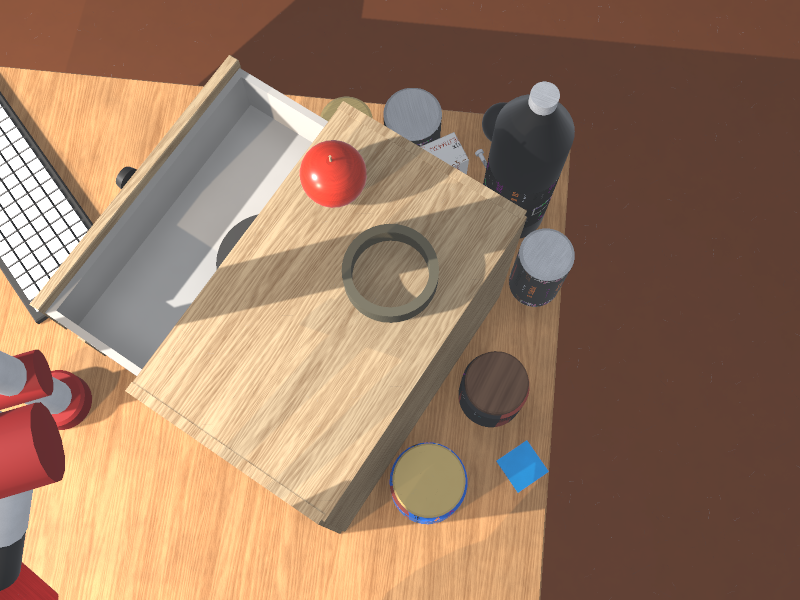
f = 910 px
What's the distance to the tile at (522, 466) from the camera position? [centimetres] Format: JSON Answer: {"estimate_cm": 112.7}
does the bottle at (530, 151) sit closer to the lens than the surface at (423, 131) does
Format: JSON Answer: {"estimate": true}
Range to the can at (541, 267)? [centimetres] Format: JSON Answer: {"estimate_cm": 107.5}
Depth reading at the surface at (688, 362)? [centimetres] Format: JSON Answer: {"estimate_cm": 207.2}
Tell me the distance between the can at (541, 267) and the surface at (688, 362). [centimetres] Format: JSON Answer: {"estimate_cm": 112.6}
